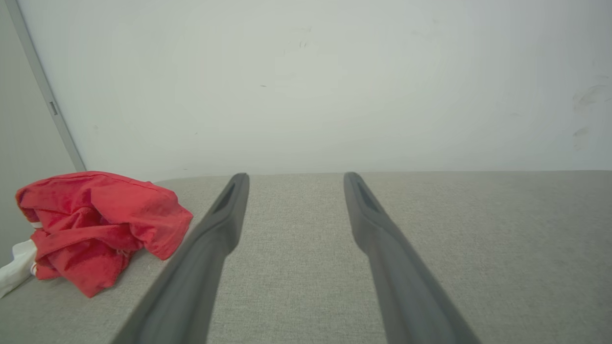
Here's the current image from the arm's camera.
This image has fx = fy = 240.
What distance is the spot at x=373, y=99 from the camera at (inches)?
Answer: It's about 24.0 in away.
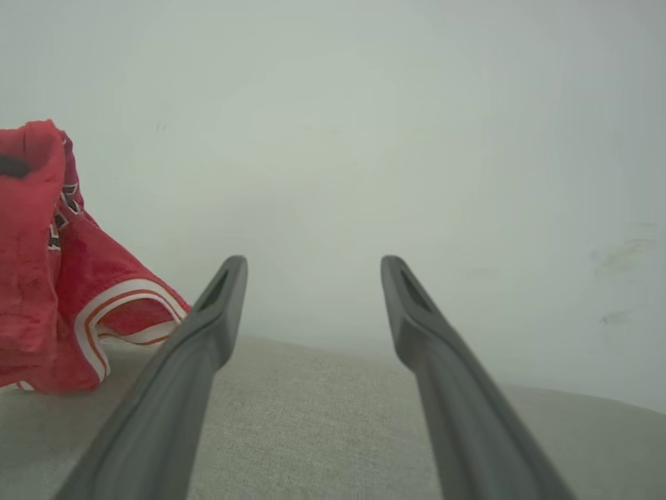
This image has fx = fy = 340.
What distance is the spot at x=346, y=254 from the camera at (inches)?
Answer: It's about 22.3 in away.
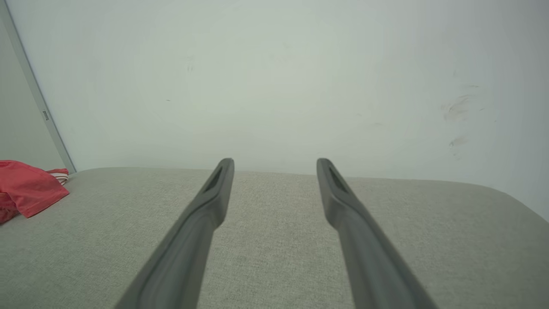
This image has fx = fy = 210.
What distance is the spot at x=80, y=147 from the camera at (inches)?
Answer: It's about 34.9 in away.
